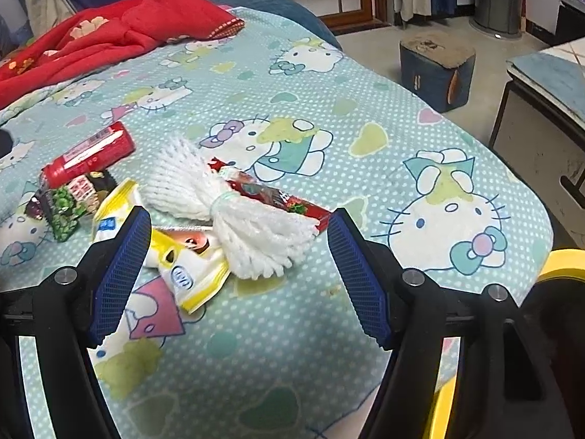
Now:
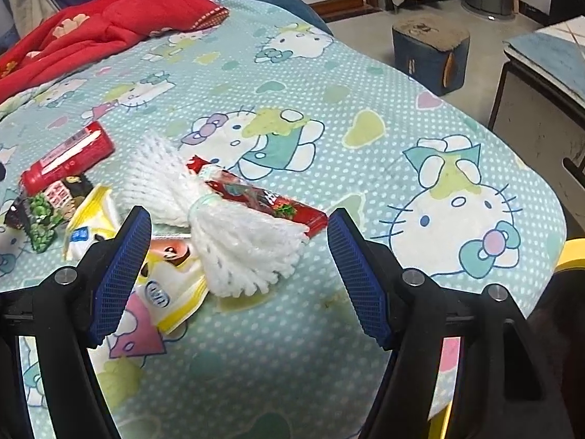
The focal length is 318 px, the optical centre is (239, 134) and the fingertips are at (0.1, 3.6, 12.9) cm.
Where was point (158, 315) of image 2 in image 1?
[182, 296]
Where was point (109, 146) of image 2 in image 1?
[130, 146]
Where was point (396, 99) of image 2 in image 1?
[399, 114]
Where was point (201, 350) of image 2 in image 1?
[218, 330]
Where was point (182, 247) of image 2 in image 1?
[202, 239]
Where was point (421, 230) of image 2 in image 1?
[417, 231]
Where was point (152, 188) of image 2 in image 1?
[176, 184]
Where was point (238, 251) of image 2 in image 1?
[259, 239]
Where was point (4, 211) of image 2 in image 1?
[25, 202]
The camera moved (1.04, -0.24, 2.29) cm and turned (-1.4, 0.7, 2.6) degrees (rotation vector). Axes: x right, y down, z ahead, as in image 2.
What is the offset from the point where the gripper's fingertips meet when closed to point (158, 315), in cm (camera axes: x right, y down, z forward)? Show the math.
Same point in image 1: (182, 296)
Lens distortion: too large to triangulate
Depth by eye: about 12.9 cm
Right of the camera: about -3.9 cm
Down from the camera: about 8.6 cm
Offset = (right, down, depth) - fingertips = (-3.9, 8.6, 12.9) - (0.1, 3.6, 12.9) = (-4.0, 5.0, 0.0) cm
Between the fingers? no
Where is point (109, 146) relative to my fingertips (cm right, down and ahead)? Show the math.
Same point in image 1: (130, 146)
Lens distortion: too large to triangulate
Depth by eye: about 28.2 cm
Right of the camera: about -12.3 cm
Down from the camera: about 1.2 cm
Offset = (right, down, depth) - fingertips = (-12.3, 1.2, 28.2) - (0.1, 3.6, 12.9) = (-12.4, -2.4, 15.3) cm
Between the fingers? no
